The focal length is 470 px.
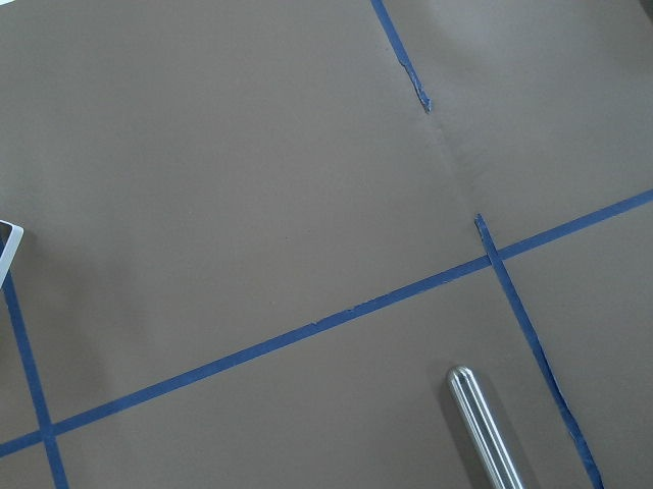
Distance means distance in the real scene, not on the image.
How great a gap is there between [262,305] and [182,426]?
0.117 metres

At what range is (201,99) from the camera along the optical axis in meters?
0.441

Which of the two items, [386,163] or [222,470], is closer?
[222,470]

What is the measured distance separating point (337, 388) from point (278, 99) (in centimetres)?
26.5

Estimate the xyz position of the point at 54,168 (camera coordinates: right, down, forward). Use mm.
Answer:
(-245, -71, 426)

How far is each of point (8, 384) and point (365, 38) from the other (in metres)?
0.439

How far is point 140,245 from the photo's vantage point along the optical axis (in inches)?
16.29

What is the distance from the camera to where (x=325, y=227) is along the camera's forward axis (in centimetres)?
41.8

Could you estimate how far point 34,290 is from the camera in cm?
40.6

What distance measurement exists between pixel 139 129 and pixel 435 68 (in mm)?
281

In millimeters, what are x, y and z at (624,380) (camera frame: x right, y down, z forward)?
(249, 112, 396)

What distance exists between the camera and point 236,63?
448 millimetres

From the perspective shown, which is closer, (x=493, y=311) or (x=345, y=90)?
(x=493, y=311)

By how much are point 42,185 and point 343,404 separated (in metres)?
0.327

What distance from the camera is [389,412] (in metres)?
0.389

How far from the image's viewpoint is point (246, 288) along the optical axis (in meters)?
0.407

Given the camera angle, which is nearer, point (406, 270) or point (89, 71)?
point (406, 270)

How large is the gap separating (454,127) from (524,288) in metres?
0.158

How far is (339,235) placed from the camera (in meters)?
0.417

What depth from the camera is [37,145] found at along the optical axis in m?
0.431

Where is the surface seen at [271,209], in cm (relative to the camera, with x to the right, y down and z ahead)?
(-4.9, -3.4, 42.1)
